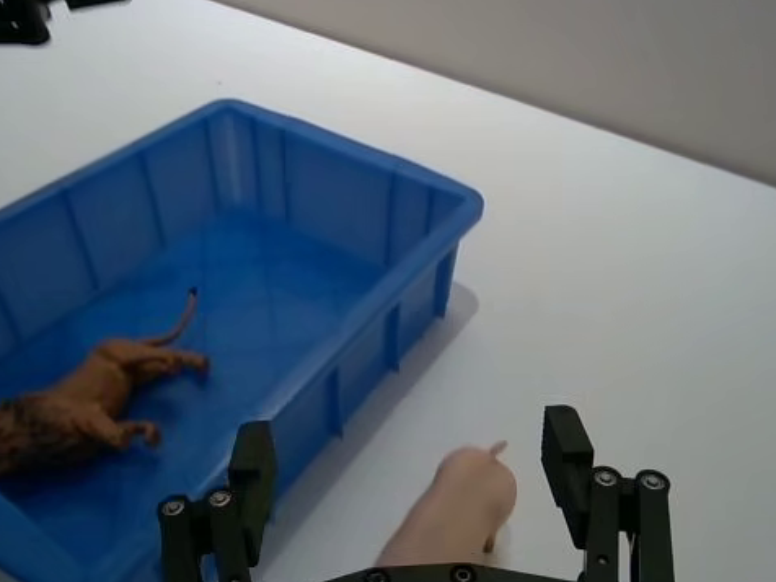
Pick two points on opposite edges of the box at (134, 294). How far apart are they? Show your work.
Actual span ≈ 18.0 cm
Endpoints: (27, 199), (315, 455)
Span in the image = sqrt((315 - 27)^2 + (455 - 199)^2) = 385 px
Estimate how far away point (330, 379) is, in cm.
25.8
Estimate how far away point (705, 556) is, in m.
0.262
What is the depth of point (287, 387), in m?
0.227
